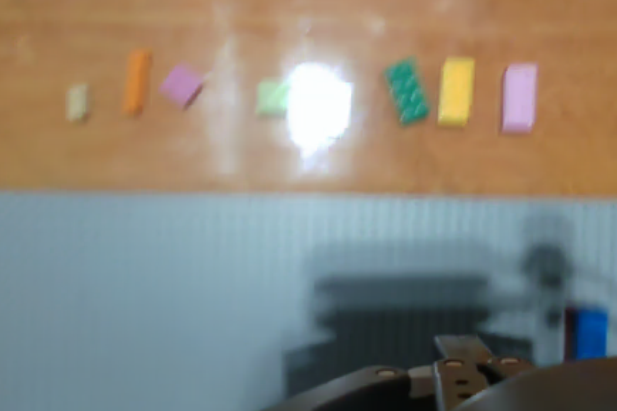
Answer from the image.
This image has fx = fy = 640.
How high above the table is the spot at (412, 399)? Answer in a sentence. It's 22.7 cm up.
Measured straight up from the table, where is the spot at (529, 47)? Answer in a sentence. It's 0.0 cm up.
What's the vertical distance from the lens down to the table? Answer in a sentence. It's 35.9 cm up.
